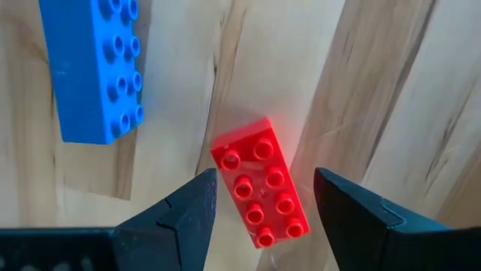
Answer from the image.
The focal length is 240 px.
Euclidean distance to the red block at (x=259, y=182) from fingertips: 1.4 centimeters.
